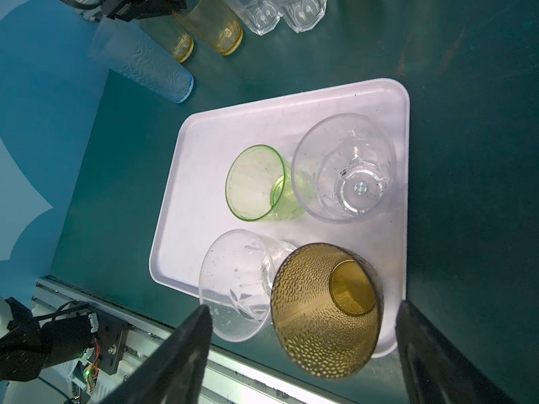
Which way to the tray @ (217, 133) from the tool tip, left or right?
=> Left
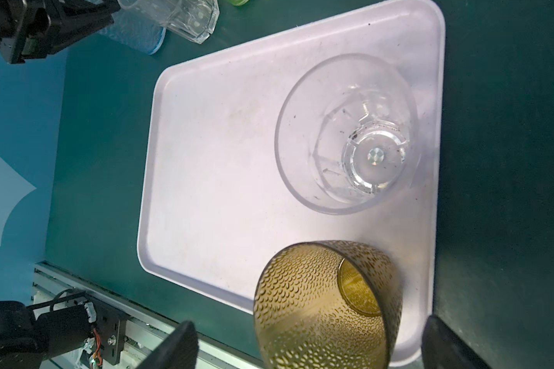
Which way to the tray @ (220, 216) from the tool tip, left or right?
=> Left
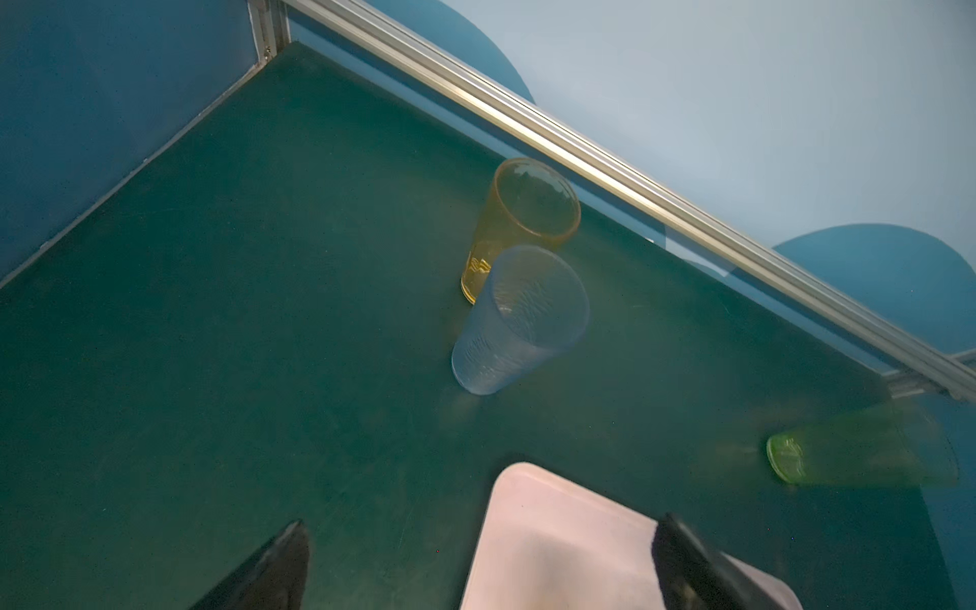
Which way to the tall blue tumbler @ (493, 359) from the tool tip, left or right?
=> Right
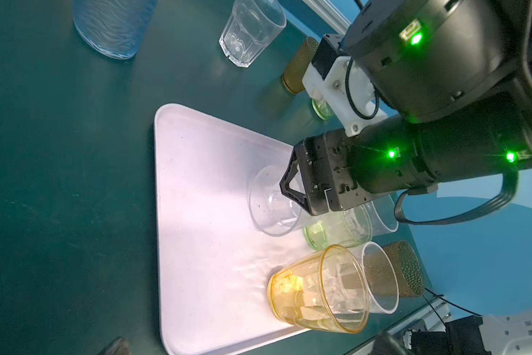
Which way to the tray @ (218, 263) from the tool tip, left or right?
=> Left
